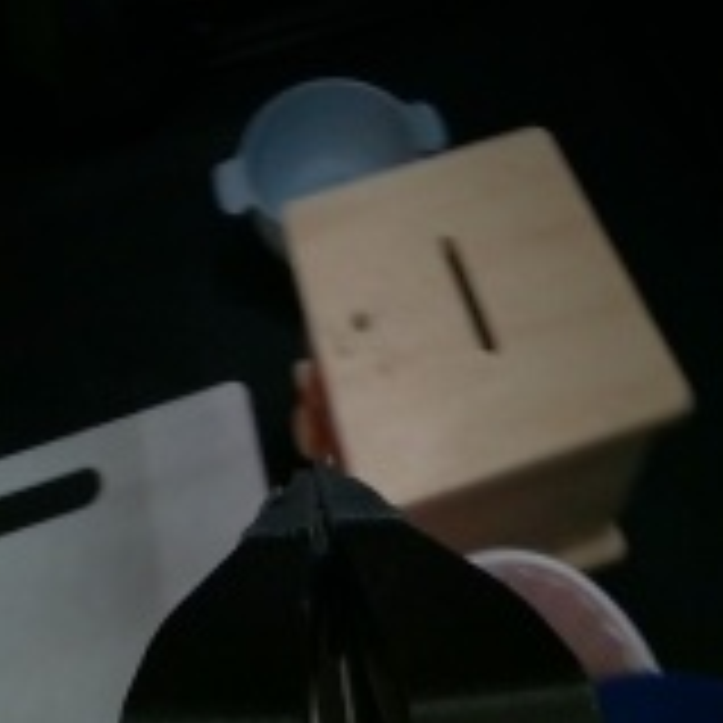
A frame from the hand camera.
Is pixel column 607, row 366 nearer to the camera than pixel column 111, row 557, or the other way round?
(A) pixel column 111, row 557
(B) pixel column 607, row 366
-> (B)
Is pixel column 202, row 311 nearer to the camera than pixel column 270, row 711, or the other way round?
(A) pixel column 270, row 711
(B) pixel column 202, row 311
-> (A)
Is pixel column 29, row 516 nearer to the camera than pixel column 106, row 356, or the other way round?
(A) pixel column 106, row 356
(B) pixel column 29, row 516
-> (B)
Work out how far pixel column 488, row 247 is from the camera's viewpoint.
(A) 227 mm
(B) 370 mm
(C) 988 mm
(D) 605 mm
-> (B)
